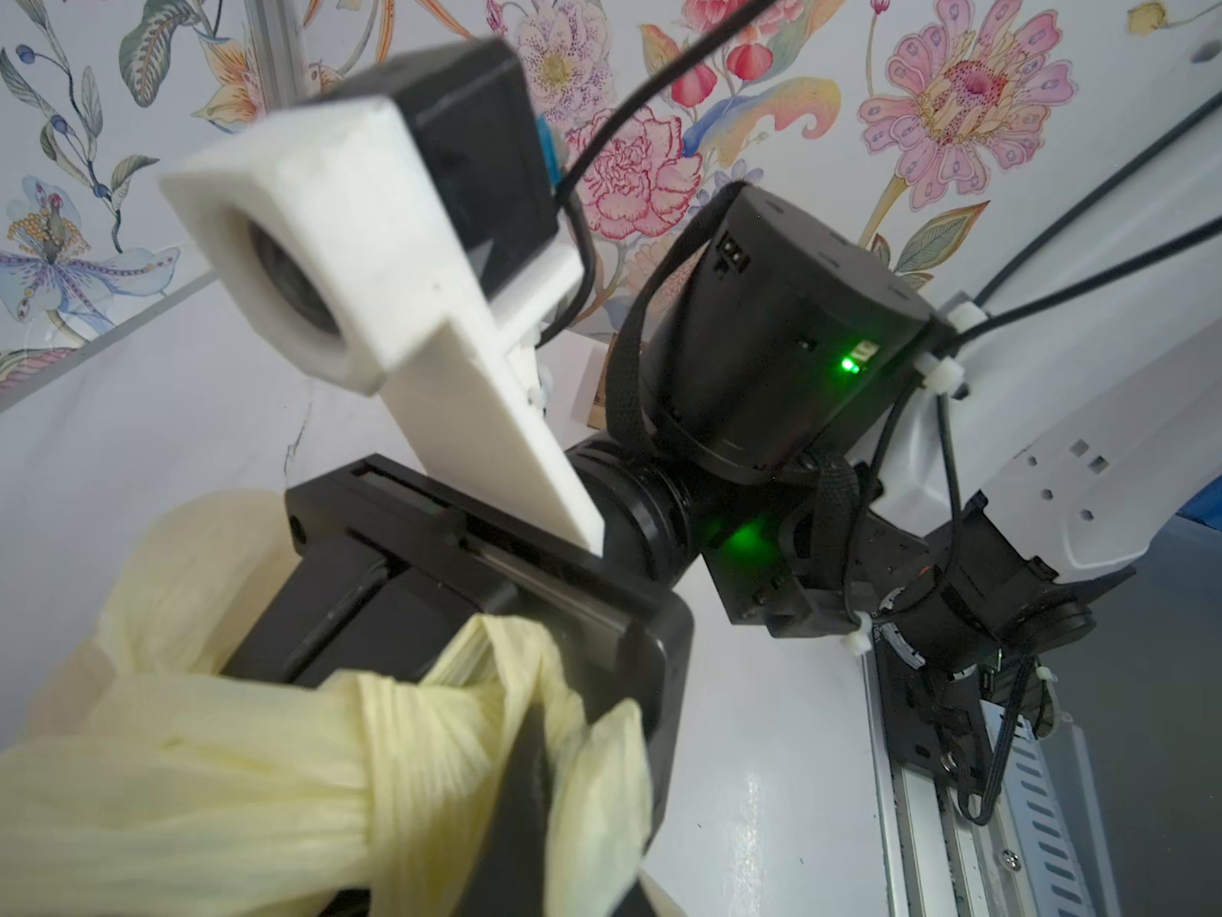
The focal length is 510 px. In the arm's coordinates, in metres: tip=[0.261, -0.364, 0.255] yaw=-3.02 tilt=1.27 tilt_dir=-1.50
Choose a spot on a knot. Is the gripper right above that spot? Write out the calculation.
Knot: at (386, 755)
Spot straight below the gripper: (481, 912)
Offset right in the image: about -0.028 m
Offset up in the image: about -0.008 m (measured in the arm's xy plane; from this camera angle, the point appears above the landing spot)
Image right, in the arm's axes = (cos(yaw), sin(yaw)) = (cos(-3.02), sin(-3.02)) = (-0.993, -0.121)
Image up, in the arm's axes = (-sin(yaw), cos(yaw)) = (0.121, -0.993)
Move = offset right * image right + offset up * image up = -0.028 * (-0.993, -0.121) + (-0.008) * (0.121, -0.993) = (0.027, 0.011) m
Target = tip + move = (0.261, -0.364) + (0.027, 0.011) = (0.288, -0.353) m
Length of the move = sqrt(0.027^2 + 0.011^2) = 0.029 m
Lined up (within 0.02 m)? 0.029 >= 0.02, so no
